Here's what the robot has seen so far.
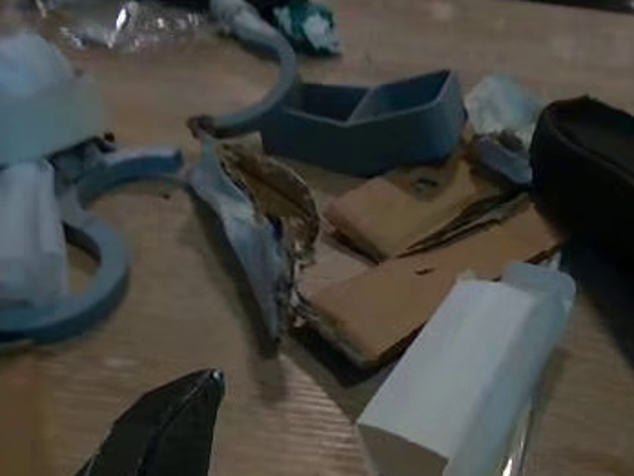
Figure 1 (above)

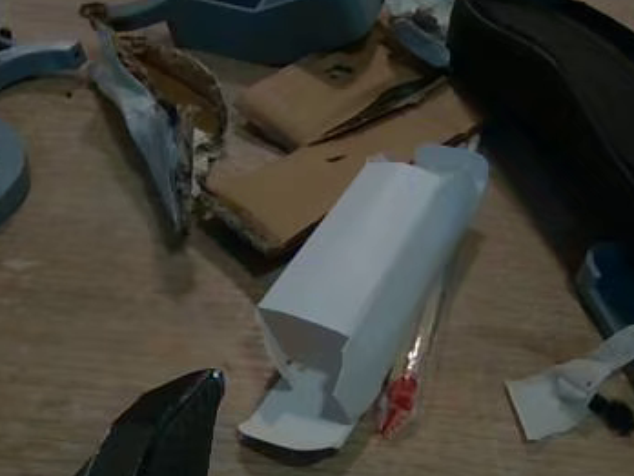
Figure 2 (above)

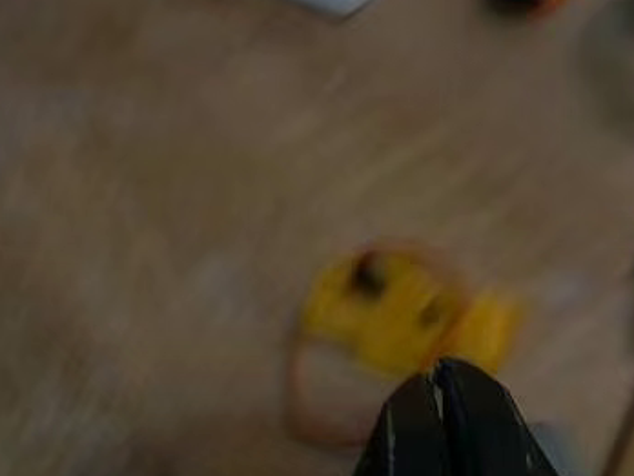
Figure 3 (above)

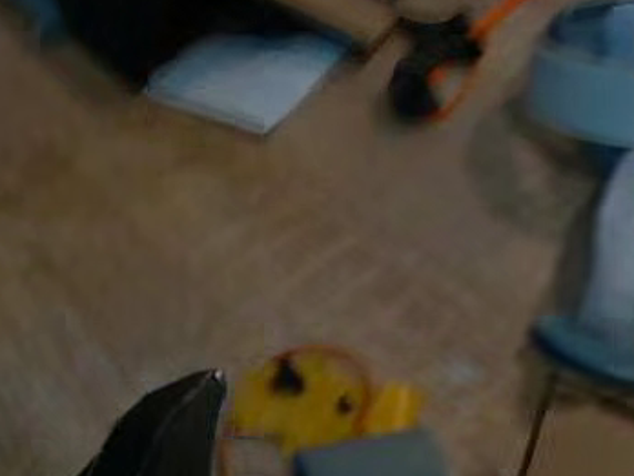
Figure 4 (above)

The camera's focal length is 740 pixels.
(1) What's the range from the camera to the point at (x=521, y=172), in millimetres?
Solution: 257 mm
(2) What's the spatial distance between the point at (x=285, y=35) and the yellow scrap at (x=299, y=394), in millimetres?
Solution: 173 mm
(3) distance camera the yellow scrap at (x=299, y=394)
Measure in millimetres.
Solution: 193 mm
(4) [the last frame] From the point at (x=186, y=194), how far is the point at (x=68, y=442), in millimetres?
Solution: 93 mm
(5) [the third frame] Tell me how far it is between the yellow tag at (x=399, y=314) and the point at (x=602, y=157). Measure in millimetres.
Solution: 79 mm
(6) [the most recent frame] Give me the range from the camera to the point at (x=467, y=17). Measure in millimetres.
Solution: 314 mm
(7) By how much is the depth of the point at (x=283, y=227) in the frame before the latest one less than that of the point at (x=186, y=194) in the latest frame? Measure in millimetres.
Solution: 64 mm
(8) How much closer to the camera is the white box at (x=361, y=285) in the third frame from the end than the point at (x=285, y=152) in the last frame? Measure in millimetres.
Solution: 58 mm
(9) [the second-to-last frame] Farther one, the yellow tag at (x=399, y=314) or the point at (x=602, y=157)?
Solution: the point at (x=602, y=157)
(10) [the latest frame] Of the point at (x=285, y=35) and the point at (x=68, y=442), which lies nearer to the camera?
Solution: the point at (x=68, y=442)
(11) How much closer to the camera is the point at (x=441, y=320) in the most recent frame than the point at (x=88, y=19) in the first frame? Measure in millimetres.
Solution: 275 mm
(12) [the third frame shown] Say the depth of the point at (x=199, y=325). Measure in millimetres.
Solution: 169 mm
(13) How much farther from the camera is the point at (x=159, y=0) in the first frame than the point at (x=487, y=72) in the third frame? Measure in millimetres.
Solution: 284 mm
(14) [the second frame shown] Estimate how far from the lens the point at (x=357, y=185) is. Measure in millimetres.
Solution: 242 mm
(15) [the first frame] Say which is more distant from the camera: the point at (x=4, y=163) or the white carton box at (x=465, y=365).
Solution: the point at (x=4, y=163)
